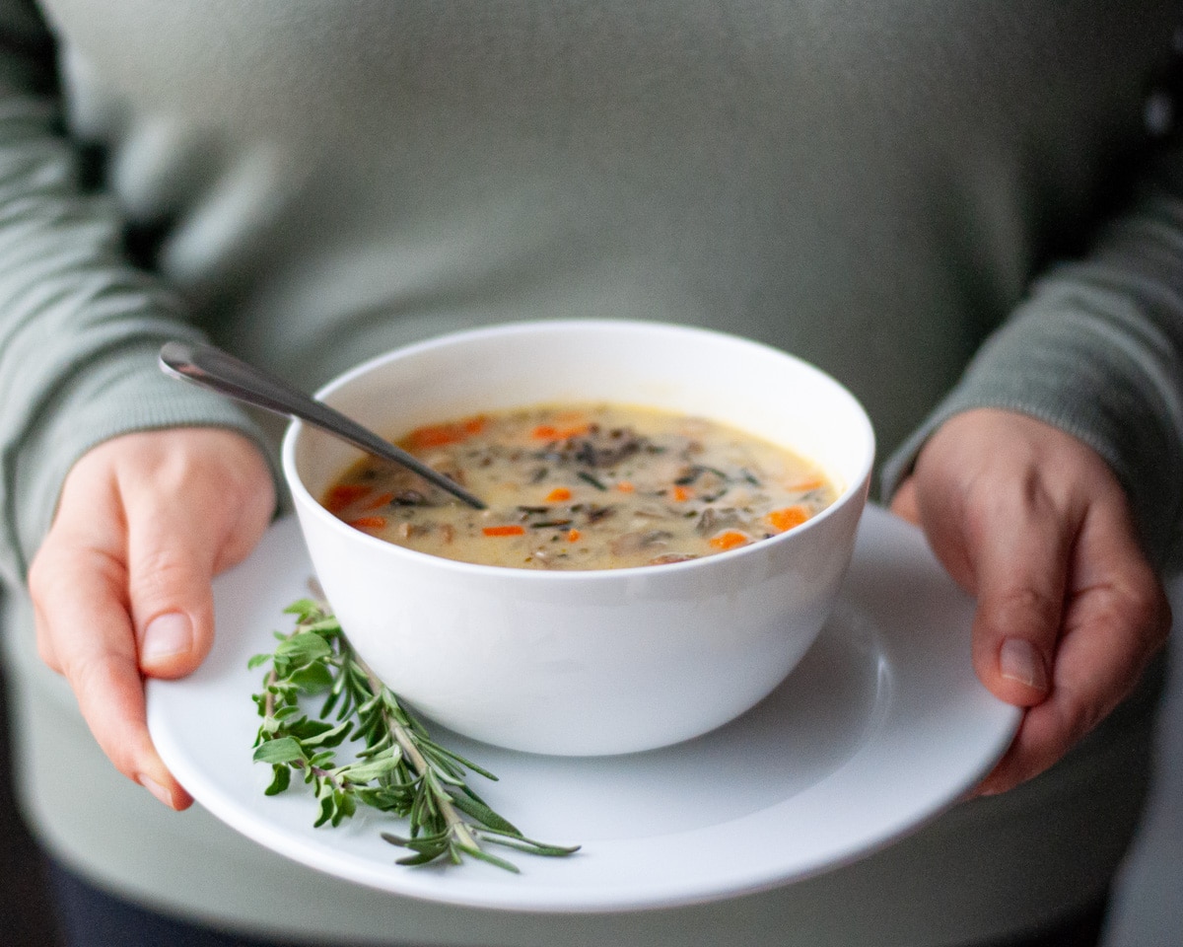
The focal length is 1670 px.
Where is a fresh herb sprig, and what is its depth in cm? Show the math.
Pixel: (381, 754)
Endpoints: (255, 655), (516, 870)
Span in the image = √((516 - 255)² + (870 - 655)²) = 338 px
Real span ≈ 8.2 cm
Distance = focal length · real span / span in the image = 1670 · 8.2 / 338 = 40.5 cm
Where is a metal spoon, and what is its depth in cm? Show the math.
Pixel: (288, 403)
Endpoints: (162, 347), (484, 505)
Span in the image = √((484 - 162)² + (505 - 347)²) = 359 px
Real span ≈ 9.7 cm
Distance = focal length · real span / span in the image = 1670 · 9.7 / 359 = 45.1 cm
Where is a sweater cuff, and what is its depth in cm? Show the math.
Pixel: (107, 416)
Endpoints: (16, 475), (207, 391)
Span in the image = √((207 - 16)² + (475 - 391)²) = 209 px
Real span ≈ 6.4 cm
Distance = focal length · real span / span in the image = 1670 · 6.4 / 209 = 51.1 cm
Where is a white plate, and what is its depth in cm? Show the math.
Pixel: (657, 803)
Endpoints: (183, 779), (1011, 732)
Span in the image = √((1011 - 183)² + (779 - 732)²) = 829 px
Real span ≈ 20.4 cm
Distance = focal length · real span / span in the image = 1670 · 20.4 / 829 = 41.1 cm
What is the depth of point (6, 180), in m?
0.571
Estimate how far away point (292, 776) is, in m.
0.399
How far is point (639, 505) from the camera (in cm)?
47.3
